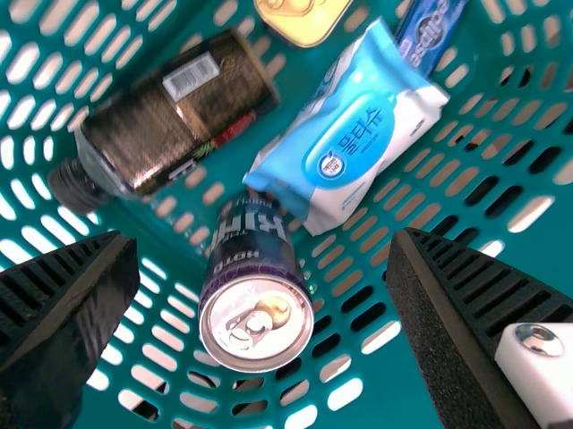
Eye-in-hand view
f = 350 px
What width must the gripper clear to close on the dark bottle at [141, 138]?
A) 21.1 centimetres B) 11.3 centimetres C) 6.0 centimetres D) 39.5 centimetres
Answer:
C) 6.0 centimetres
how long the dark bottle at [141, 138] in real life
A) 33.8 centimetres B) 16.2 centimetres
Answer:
B) 16.2 centimetres
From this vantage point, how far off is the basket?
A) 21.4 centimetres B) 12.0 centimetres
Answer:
A) 21.4 centimetres
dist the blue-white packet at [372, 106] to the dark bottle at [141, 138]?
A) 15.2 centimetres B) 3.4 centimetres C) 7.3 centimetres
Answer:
A) 15.2 centimetres
